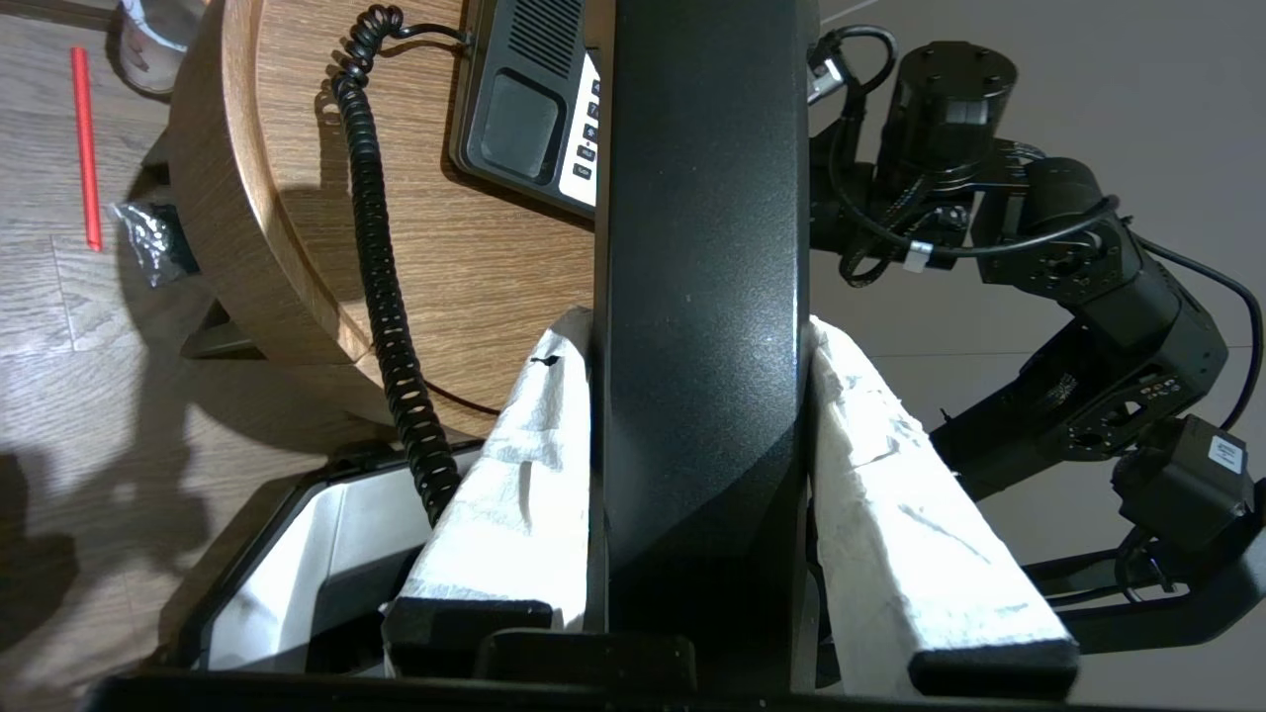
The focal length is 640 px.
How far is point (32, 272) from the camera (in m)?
0.710
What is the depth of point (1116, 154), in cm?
86.0
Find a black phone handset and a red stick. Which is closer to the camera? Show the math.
Black phone handset: at (703, 296), depth ≈ 9.4 cm
Red stick: at (87, 150), depth ≈ 74.6 cm
Depths: 9.4 < 74.6
Closer: black phone handset
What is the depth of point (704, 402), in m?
0.093
